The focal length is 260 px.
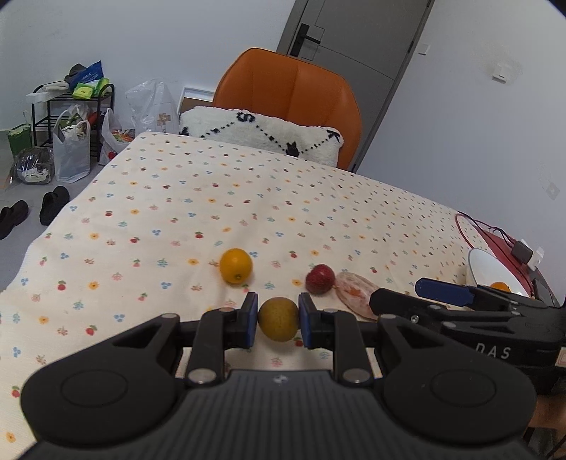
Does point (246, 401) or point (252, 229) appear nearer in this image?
point (246, 401)

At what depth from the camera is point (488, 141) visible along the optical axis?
34.20 inches

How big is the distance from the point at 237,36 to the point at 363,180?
1436 millimetres

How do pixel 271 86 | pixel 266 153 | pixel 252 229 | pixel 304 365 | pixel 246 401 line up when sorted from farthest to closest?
pixel 271 86 → pixel 266 153 → pixel 252 229 → pixel 304 365 → pixel 246 401

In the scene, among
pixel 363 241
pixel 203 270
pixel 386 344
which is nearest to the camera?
pixel 386 344

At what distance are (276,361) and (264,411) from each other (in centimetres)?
11.8

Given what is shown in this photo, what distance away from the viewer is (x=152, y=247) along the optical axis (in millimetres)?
192

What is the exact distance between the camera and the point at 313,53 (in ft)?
4.489

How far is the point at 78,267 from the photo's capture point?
0.151 metres

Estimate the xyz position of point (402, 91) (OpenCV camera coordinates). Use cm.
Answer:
(86.1, -101.0, 148.5)

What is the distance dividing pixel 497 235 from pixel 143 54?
6.552ft

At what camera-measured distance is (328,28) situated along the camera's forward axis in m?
1.252

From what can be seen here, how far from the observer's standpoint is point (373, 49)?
1357 millimetres

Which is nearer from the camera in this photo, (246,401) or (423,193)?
(246,401)

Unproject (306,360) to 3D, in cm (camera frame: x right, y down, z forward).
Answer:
(1.9, 8.4, 16.4)

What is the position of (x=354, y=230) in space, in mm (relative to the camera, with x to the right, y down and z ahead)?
(90, -7, 308)

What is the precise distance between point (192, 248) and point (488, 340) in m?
0.213

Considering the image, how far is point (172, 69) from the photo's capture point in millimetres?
1325

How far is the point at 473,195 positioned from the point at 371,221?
100.6 centimetres

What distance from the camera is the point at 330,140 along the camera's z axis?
74.4 cm

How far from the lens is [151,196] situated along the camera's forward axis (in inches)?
9.35

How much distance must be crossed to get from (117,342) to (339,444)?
0.240 ft

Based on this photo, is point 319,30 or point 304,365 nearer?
point 304,365
